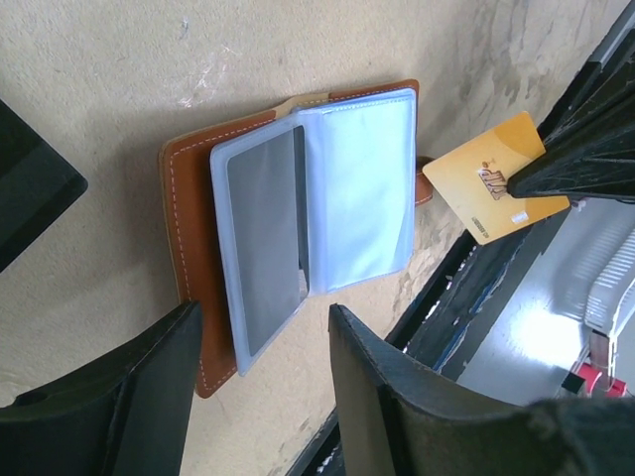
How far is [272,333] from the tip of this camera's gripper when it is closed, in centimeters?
3.9

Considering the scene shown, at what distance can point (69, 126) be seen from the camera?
0.426 ft

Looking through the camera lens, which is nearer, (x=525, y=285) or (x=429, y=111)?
(x=429, y=111)

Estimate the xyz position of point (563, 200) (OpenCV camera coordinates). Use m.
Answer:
(0.136, -0.021, 0.246)

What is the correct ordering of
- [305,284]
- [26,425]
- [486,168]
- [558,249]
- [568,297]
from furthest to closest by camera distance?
1. [568,297]
2. [558,249]
3. [486,168]
4. [305,284]
5. [26,425]

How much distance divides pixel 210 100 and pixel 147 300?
83mm

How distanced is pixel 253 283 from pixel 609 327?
665 mm

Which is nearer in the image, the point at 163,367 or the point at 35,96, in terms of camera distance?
the point at 163,367

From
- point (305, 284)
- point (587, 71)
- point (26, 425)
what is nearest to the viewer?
point (26, 425)

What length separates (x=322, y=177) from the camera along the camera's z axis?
0.196 metres

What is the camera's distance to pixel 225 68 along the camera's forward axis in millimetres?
161

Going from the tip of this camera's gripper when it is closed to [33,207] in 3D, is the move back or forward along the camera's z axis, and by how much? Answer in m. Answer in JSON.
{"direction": "back", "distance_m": 0.030}

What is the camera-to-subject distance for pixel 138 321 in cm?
16.8

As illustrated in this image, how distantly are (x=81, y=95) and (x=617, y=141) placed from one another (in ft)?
0.752

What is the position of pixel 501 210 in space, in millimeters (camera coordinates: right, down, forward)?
(104, -15, 250)

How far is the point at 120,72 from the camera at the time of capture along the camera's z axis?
0.135 metres

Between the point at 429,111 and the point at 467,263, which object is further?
the point at 467,263

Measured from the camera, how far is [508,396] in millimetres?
542

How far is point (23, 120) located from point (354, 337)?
0.377ft

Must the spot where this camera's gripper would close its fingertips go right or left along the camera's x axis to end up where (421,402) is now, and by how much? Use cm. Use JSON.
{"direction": "right", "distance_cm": 3.5}

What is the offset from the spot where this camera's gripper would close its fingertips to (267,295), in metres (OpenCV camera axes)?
(-0.002, -0.002, 0.029)

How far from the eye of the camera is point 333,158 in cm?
19.5

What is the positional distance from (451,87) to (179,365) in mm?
235

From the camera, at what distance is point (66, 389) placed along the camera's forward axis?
0.072 meters

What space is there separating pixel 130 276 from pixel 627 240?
762 mm

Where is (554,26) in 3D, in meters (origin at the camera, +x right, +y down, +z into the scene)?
(0.179, -0.161, 0.336)

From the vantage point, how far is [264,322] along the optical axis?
0.578 ft
